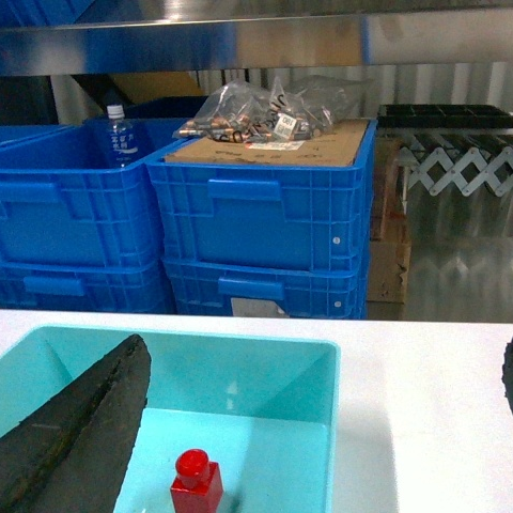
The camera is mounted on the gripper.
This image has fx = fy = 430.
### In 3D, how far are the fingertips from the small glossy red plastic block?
11.2 in

